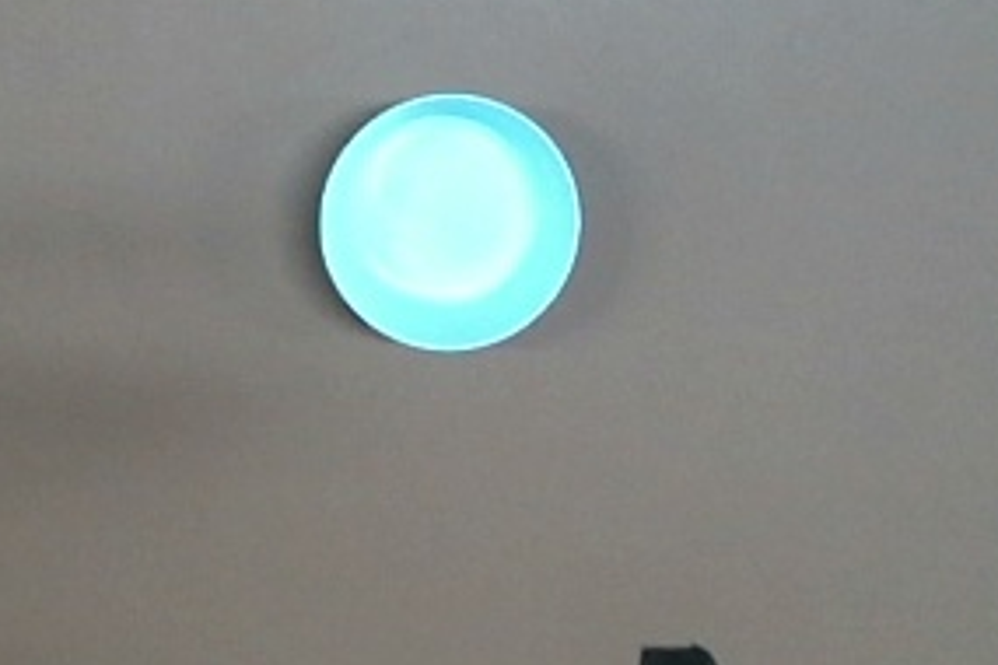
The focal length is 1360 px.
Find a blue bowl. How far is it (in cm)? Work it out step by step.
Position in the image: (453, 218)
Endpoints: (320, 224), (583, 224)
Size in pixels = 583 − 320 = 263 px
Actual size ≈ 12.4 cm
Depth = focal length × actual size / size in pixels = 1360 × 12.4 / 263 = 64.1 cm
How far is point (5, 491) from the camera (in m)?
0.687
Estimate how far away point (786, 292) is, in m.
0.677
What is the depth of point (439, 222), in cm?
66.5
